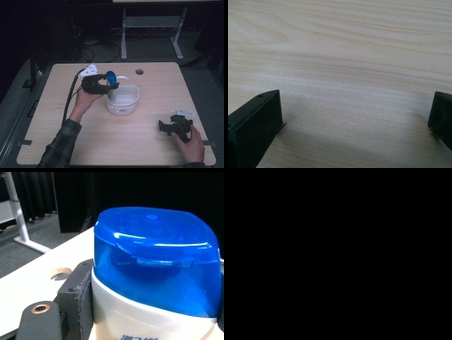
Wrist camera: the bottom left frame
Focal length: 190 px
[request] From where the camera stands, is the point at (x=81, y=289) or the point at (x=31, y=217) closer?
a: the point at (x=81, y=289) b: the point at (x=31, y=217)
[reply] a: the point at (x=81, y=289)
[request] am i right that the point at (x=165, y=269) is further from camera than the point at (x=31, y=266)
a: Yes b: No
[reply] b: No
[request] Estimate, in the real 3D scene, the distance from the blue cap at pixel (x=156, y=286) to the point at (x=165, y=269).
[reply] 0.3in.
